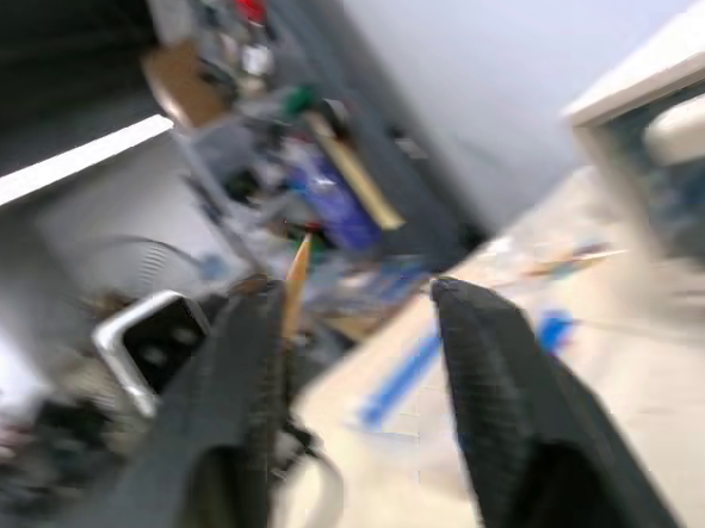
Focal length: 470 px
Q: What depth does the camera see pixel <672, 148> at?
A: about 267 mm
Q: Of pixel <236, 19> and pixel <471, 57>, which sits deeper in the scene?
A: pixel <236, 19>
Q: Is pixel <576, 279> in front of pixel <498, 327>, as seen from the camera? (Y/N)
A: N
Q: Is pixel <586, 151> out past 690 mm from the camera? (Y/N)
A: N
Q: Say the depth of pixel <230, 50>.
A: about 1141 mm
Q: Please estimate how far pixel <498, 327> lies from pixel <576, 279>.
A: about 508 mm
